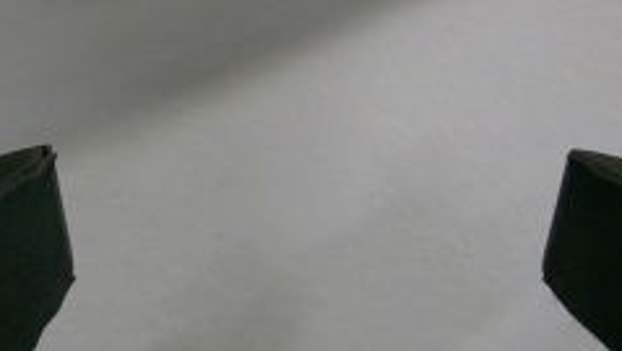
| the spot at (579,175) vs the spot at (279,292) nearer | spot at (579,175) |
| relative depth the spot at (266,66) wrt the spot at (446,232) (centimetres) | 2.5 |
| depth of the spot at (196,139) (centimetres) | 16.8 |
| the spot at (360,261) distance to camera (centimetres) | 15.3 |
